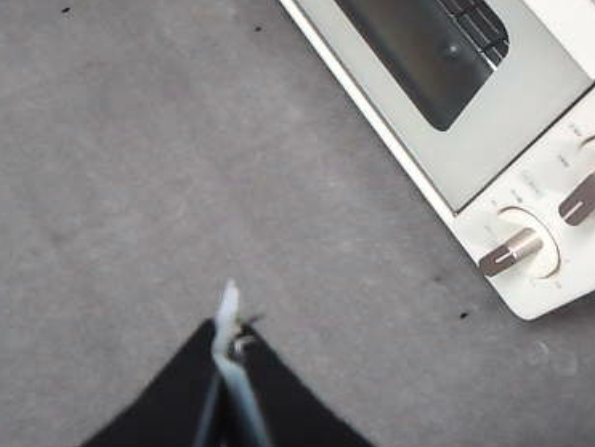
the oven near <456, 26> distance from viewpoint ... 32 cm
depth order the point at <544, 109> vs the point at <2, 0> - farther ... the point at <2, 0>
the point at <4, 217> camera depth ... 39 cm
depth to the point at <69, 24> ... 43 cm
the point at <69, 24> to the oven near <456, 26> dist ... 24 cm
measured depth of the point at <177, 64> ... 44 cm
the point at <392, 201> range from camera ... 44 cm
